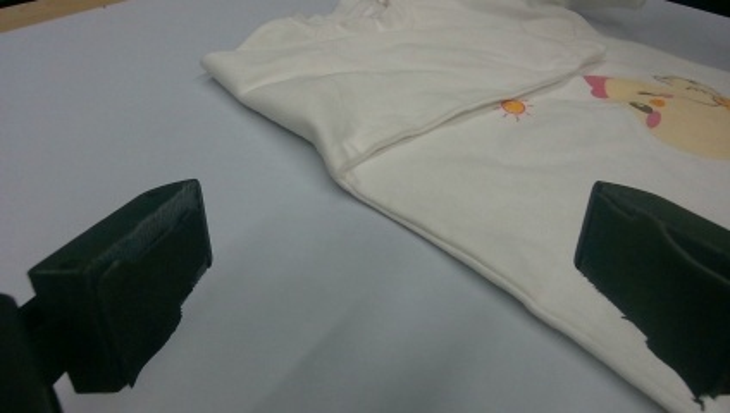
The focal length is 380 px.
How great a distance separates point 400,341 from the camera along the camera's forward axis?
131 mm

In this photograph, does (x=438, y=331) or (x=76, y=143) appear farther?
(x=76, y=143)

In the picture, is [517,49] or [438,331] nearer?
[438,331]

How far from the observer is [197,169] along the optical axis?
0.590ft

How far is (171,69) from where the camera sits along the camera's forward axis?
0.775ft

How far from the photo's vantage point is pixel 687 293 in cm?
6.0

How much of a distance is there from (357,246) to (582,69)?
0.227m

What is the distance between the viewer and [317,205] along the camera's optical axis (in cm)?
17.0

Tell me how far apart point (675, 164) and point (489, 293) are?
5.81 inches

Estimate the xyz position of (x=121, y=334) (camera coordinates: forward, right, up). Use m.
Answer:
(0.058, -0.038, -0.020)

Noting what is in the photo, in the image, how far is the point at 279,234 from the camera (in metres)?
0.158

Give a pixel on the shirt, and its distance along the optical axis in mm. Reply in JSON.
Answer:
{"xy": [448, 104], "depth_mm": 222}

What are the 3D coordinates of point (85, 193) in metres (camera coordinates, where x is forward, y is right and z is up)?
(0.165, -0.125, 0.006)

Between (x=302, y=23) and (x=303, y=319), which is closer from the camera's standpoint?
(x=303, y=319)

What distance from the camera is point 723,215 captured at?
0.593ft

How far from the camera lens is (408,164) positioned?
18.8 centimetres

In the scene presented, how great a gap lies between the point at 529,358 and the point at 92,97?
0.257 m

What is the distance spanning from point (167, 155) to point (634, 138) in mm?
257
